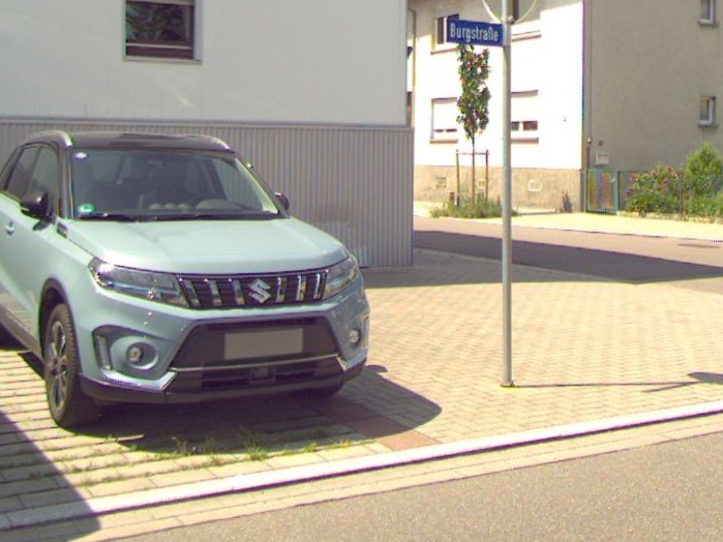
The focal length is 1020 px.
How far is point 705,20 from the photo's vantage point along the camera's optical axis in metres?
30.2

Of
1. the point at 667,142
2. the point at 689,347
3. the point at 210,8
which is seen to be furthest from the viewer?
the point at 667,142

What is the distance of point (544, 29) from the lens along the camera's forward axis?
29.1m

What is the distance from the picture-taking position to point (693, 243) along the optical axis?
17.8 metres

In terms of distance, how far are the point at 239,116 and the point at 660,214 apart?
1518cm

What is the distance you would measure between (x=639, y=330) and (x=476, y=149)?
78.3 ft

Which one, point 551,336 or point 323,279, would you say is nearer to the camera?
point 323,279

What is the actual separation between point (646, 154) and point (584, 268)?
639 inches

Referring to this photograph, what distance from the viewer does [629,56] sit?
28915mm

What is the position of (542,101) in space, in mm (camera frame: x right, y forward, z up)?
(5310, 29412, 4755)

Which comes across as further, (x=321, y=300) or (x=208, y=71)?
(x=208, y=71)

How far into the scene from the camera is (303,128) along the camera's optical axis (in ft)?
42.4

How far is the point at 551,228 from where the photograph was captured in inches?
852

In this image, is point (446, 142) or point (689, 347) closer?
point (689, 347)

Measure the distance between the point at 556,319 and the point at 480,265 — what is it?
420cm

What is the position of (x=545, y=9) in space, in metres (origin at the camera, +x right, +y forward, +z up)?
(5.37, 29.01, 7.31)

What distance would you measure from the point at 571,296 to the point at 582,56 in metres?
18.7

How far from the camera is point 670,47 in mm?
29656

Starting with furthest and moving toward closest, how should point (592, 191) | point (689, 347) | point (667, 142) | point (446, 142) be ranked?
point (446, 142) > point (667, 142) > point (592, 191) > point (689, 347)

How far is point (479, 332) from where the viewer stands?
875cm

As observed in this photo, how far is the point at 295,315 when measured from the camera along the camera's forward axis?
18.7 ft

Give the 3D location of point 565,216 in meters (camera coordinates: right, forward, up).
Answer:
(5.01, 25.04, 1.29)

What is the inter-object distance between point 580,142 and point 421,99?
27.2 ft
